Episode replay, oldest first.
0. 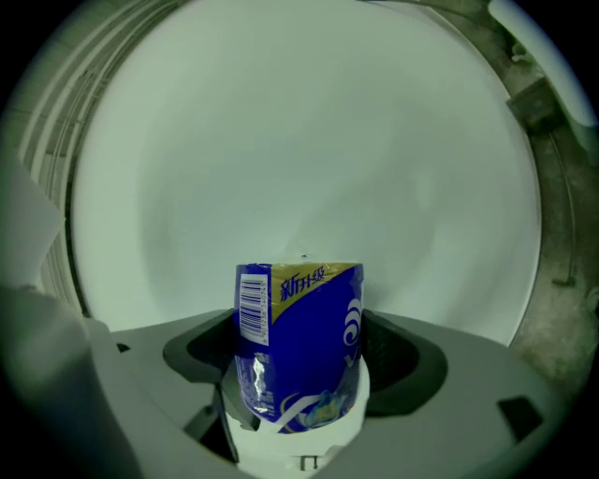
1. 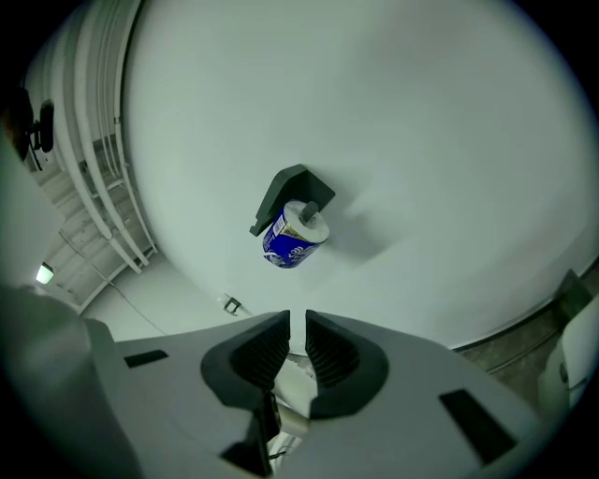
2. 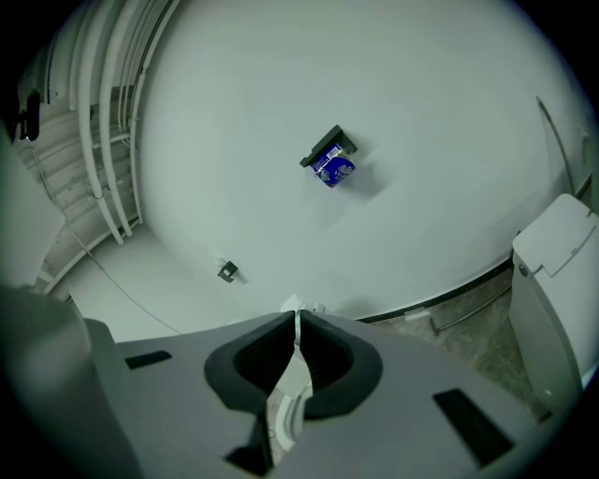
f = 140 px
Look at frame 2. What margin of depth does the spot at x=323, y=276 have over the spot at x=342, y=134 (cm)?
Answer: 42.2
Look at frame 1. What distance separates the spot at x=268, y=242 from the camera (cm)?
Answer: 26.4
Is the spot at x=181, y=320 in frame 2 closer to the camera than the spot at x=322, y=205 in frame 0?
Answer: No.
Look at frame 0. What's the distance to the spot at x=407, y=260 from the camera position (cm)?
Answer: 15.1
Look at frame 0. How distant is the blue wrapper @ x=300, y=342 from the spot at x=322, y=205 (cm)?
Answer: 13.1
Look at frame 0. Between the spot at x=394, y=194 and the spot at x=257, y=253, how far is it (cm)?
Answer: 17.5
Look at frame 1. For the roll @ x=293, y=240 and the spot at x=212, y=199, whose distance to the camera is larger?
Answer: spot at x=212, y=199
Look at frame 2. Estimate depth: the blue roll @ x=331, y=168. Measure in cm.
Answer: 37.9
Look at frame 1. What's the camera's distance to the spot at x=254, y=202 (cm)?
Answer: 37.9
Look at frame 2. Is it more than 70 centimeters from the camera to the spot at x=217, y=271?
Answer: Yes.
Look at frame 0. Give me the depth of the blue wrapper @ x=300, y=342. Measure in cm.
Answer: 5.1
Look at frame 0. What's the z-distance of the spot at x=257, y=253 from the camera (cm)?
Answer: 16.1
